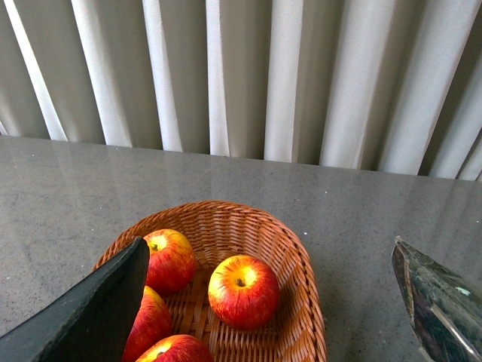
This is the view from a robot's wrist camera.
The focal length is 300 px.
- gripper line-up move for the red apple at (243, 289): Left: 0.6 centimeters; down: 15.9 centimeters.
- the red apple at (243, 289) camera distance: 28.4 centimeters.
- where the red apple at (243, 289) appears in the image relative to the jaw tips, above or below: Below.
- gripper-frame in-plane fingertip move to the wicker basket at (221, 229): Left: 3.5 centimeters; down: 19.5 centimeters.
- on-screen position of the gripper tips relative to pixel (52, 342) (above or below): Above.
